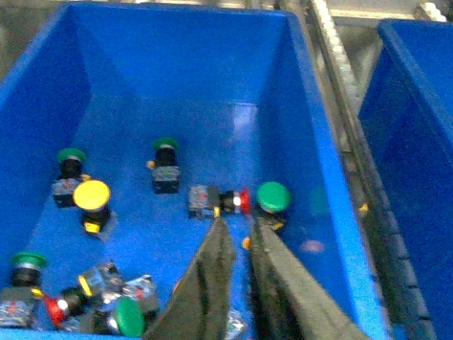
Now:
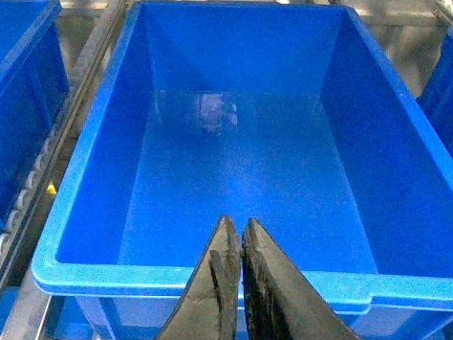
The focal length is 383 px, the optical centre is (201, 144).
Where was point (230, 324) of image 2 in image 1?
on the gripper
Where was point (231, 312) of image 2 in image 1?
on the gripper
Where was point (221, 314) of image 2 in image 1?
on the gripper
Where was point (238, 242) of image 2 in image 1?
on the gripper
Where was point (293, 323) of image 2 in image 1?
on the gripper
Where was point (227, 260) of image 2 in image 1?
on the gripper
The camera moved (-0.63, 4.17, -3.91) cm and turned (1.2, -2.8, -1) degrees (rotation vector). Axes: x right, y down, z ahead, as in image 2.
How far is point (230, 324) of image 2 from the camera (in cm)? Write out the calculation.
Same point in image 1: it moves with the camera, so can't triangulate
Estimated depth ~ 6.7 cm
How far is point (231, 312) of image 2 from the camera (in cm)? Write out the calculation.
Same point in image 1: it moves with the camera, so can't triangulate
Estimated depth ~ 6.8 cm
